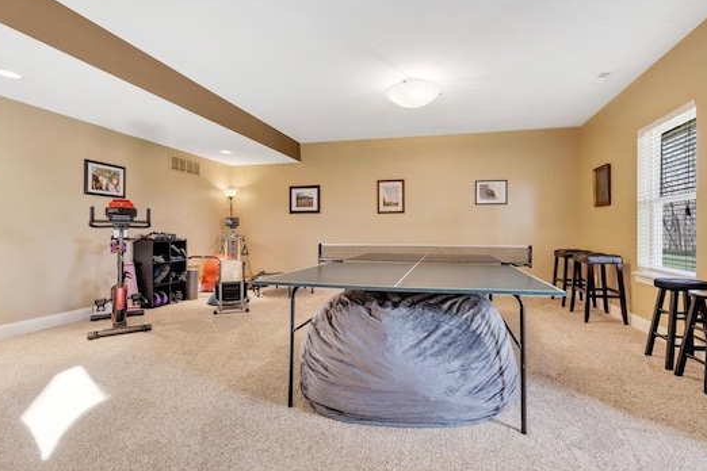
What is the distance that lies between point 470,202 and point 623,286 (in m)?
2.48

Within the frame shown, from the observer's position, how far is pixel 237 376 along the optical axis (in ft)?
8.22

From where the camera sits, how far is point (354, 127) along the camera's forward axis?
540 centimetres

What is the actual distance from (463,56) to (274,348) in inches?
125

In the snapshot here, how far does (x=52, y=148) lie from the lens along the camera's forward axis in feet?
12.9

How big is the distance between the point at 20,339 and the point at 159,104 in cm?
265

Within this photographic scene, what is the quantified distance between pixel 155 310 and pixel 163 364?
7.12 ft

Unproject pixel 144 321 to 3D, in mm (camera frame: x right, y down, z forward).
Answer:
(-2415, 997, 4109)

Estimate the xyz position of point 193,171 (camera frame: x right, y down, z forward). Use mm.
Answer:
(-2668, -1087, 5847)

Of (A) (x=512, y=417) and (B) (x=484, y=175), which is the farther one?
(B) (x=484, y=175)

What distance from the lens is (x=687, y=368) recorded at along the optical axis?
241cm

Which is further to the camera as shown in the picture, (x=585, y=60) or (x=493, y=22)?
(x=585, y=60)

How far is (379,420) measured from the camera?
72.4 inches

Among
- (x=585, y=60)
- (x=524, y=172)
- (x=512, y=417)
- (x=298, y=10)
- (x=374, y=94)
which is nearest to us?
(x=512, y=417)

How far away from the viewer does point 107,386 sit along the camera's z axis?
240 cm

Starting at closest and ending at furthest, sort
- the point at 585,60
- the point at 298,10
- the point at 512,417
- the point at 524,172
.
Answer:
the point at 512,417, the point at 298,10, the point at 585,60, the point at 524,172

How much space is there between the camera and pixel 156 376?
99.8 inches

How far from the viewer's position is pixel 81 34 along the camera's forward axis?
2676 millimetres

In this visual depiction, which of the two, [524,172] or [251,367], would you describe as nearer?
[251,367]

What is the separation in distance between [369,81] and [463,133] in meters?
2.55

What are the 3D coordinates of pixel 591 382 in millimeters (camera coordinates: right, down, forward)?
(1637, 1005, 2251)

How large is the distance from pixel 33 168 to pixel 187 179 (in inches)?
82.3

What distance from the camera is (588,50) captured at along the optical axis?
290cm
